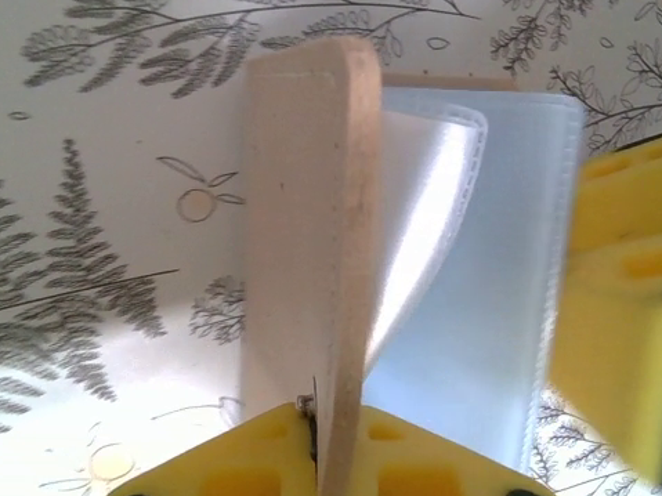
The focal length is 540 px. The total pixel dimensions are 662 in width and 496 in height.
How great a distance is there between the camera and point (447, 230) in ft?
0.27

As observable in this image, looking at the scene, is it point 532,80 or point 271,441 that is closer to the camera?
point 271,441

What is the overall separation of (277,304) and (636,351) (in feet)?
0.19

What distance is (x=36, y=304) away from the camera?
11.7cm

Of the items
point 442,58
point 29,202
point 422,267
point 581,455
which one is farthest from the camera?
point 581,455

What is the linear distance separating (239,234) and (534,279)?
0.225ft

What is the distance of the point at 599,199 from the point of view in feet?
0.44

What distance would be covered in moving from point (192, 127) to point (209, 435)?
0.08 meters

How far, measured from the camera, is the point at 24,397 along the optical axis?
0.393ft

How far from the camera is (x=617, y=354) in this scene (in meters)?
0.09

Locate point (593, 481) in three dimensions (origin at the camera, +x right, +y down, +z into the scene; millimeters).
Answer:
(101, 90, 211)

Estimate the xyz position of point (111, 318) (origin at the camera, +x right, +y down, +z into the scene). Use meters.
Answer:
(-0.051, 0.016, 0.124)

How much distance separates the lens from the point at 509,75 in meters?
0.15

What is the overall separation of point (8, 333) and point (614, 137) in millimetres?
181

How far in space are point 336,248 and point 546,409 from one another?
0.16 meters

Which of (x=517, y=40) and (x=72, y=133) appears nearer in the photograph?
(x=72, y=133)

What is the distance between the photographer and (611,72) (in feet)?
0.55

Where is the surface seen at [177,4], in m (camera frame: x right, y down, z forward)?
(-0.033, -0.053, 0.114)

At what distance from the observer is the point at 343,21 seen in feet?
0.43

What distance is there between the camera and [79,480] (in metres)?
0.13

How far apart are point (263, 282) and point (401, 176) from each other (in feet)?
0.14

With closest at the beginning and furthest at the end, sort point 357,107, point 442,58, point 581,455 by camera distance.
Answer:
point 357,107
point 442,58
point 581,455

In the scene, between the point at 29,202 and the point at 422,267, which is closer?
the point at 422,267
